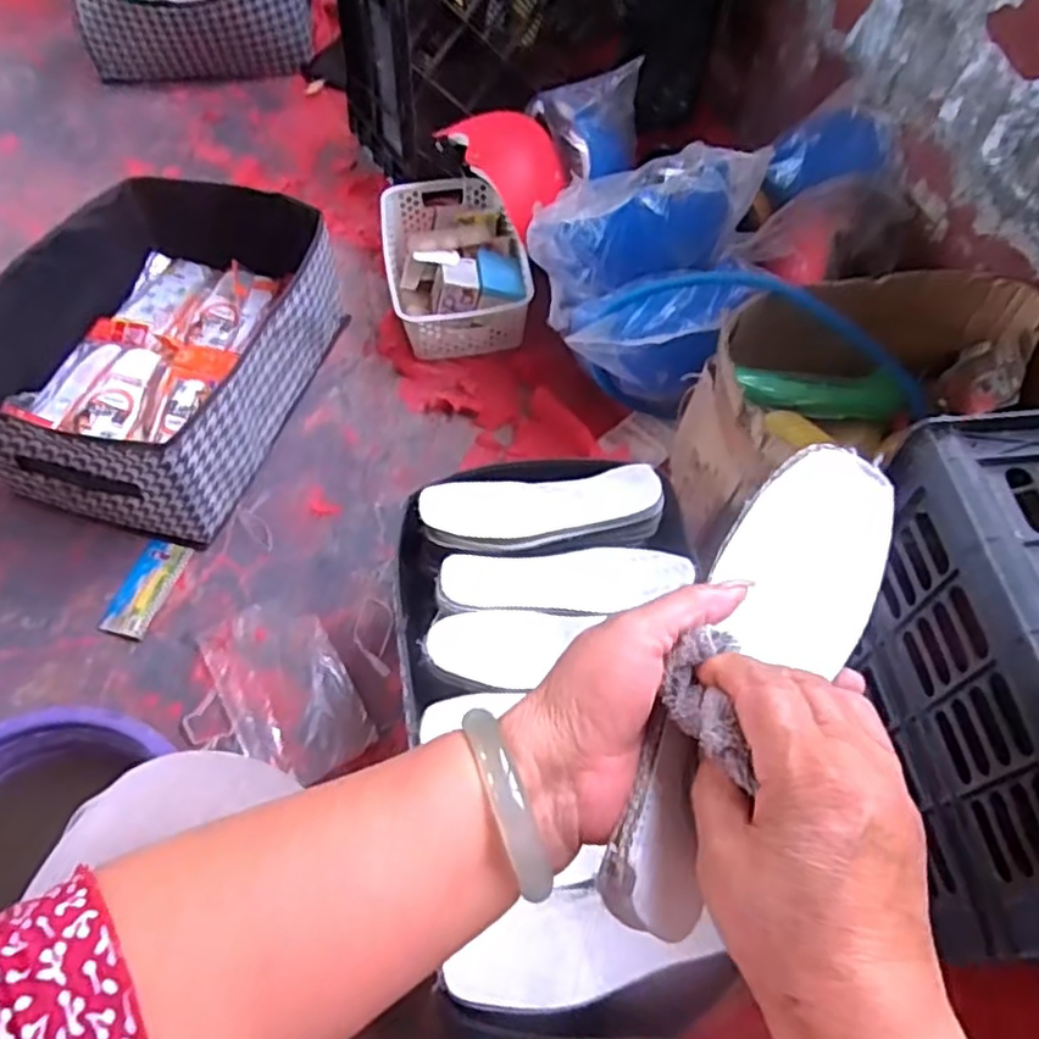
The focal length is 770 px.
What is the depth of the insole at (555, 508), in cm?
74.6
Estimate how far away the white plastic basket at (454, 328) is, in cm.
113.4
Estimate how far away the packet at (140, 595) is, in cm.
89.0
